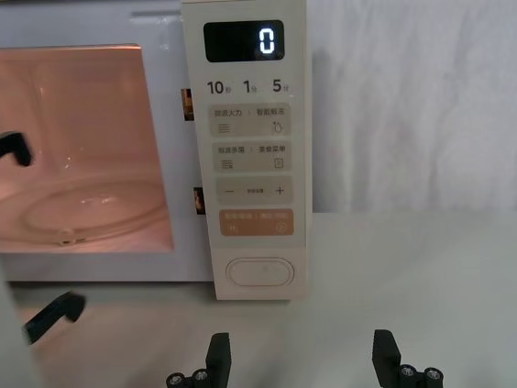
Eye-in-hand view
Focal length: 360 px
Determine whether the orange key at (258, 223) is wider than 1 cm.
yes

What's the distance to the orange key at (258, 223) from the camera position? Answer in a sentence.
That's 28.6 cm.

Please tell me how long the orange key at (258, 223) is. Answer in a sentence.
That's around 5.8 cm.

